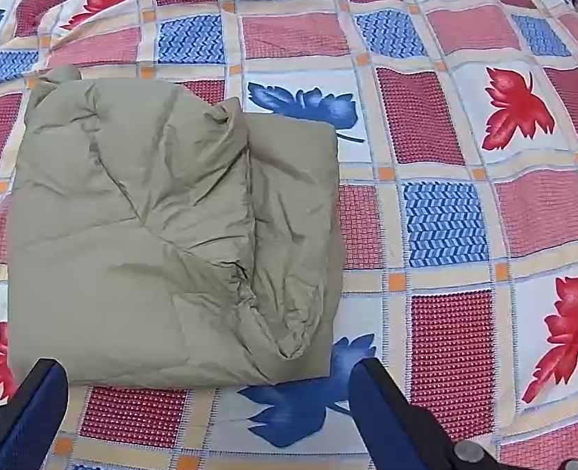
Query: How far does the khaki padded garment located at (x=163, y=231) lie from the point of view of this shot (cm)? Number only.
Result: 32.5
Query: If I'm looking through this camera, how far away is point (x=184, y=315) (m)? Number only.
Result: 0.307
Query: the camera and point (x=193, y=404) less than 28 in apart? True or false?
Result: True.
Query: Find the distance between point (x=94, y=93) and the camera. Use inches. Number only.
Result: 14.5
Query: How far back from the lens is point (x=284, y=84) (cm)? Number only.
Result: 54.2
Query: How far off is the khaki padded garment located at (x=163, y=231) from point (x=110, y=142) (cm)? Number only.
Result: 9.9
